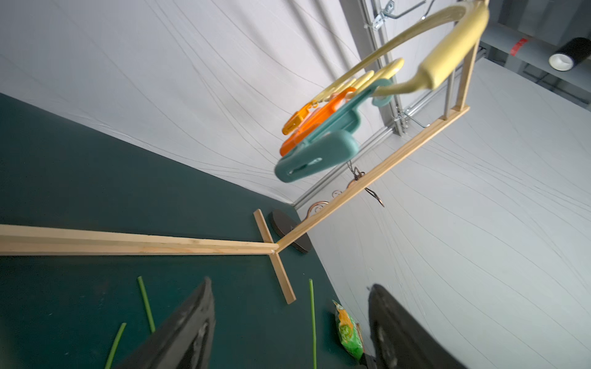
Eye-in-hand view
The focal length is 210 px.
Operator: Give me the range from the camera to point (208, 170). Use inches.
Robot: Estimated at 25.0 inches.
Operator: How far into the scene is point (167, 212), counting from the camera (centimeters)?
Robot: Approximately 42.3 centimeters.
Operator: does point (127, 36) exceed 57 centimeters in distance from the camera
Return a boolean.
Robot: False
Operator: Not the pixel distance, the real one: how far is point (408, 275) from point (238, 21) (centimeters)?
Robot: About 85.2 centimeters, straight-line.
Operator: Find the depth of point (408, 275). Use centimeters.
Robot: Close to 72.0 centimeters.
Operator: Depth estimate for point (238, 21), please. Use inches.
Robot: I'd say 15.9 inches.
